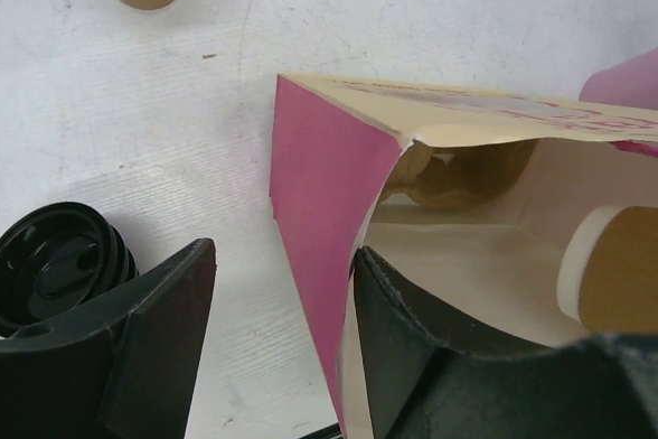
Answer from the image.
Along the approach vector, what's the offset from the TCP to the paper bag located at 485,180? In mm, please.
About 189 millimeters along the axis.
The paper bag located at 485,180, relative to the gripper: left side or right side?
My answer: right.
